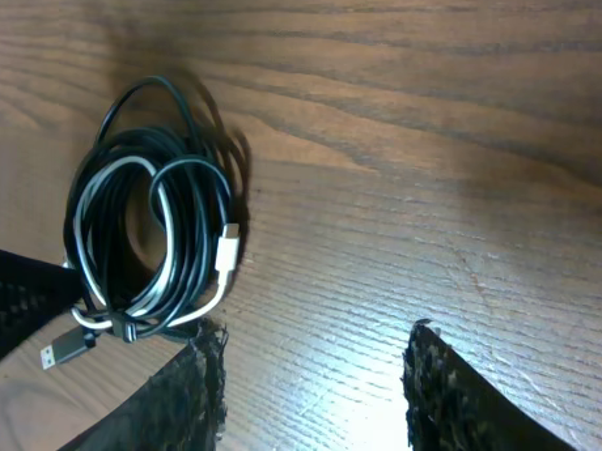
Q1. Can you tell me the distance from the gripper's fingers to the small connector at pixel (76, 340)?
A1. 0.219 metres

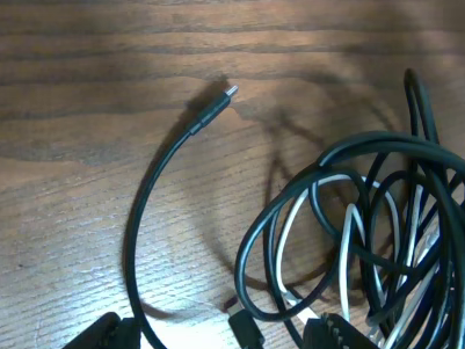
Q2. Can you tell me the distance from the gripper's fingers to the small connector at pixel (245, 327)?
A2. 0.109 metres

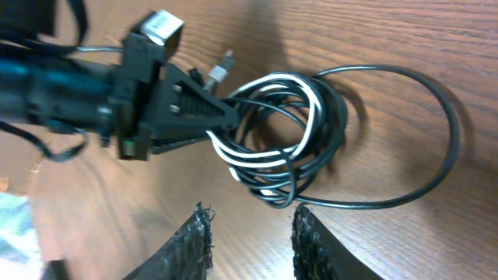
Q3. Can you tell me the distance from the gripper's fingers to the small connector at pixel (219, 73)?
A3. 0.192 metres

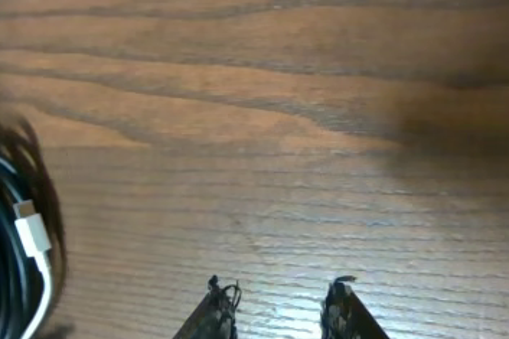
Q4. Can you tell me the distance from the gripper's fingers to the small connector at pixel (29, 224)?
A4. 0.148 metres

